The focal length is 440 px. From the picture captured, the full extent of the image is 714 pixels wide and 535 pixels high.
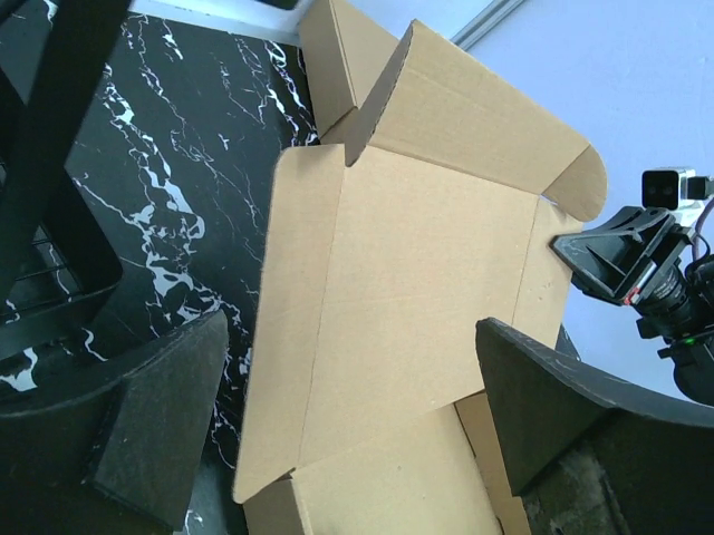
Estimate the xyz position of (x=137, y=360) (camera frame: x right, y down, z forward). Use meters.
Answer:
(-0.049, 0.020, 0.096)

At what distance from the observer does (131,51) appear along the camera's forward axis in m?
0.35

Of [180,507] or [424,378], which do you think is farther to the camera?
[424,378]

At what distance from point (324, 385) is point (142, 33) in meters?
0.34

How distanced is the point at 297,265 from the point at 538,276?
283 millimetres

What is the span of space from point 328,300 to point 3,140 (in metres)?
0.21

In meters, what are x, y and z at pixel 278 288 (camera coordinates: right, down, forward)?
(-0.034, 0.007, 0.185)

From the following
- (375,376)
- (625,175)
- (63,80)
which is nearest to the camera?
(63,80)

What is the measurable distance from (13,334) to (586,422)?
0.710 feet

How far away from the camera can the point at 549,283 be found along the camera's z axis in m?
0.41

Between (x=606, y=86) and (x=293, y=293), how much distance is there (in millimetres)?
707

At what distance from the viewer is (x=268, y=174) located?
408 millimetres

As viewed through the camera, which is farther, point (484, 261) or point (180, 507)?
point (484, 261)

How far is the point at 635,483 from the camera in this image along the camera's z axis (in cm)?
6.9

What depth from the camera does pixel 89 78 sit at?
8.9cm

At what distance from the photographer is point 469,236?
0.30 meters

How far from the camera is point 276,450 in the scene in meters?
0.21

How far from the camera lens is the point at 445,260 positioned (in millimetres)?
290

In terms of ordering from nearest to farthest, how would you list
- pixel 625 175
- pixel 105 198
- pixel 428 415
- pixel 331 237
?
pixel 331 237
pixel 105 198
pixel 428 415
pixel 625 175

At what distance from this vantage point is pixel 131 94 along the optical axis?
339 millimetres

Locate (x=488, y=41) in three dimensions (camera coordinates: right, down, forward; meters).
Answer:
(0.229, -0.407, 0.763)

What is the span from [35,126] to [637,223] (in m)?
0.47

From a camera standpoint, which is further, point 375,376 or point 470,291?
point 470,291
